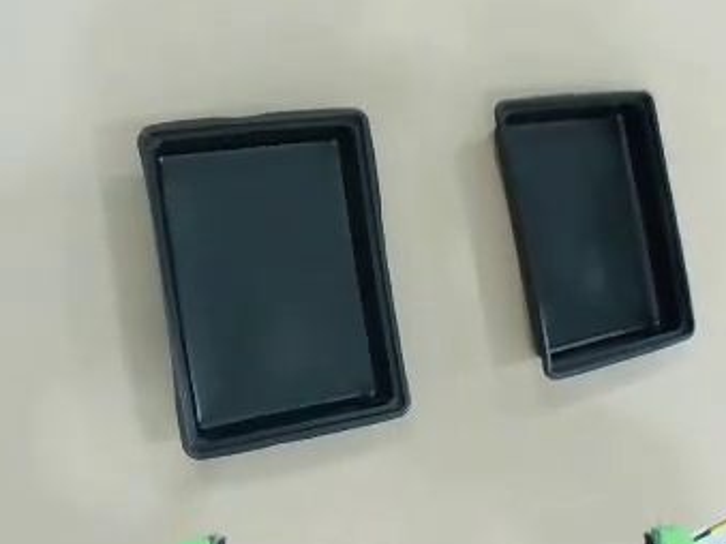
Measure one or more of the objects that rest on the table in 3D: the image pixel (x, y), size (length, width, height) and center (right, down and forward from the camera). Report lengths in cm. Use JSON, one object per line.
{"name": "black plastic tray", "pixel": [279, 305], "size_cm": [19.1, 13.7, 2.7], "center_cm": [-5.4, 0.3, 46.1]}
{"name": "black plastic tray", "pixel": [594, 219], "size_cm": [19.0, 14.1, 2.9], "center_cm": [16.2, -3.1, 53.3]}

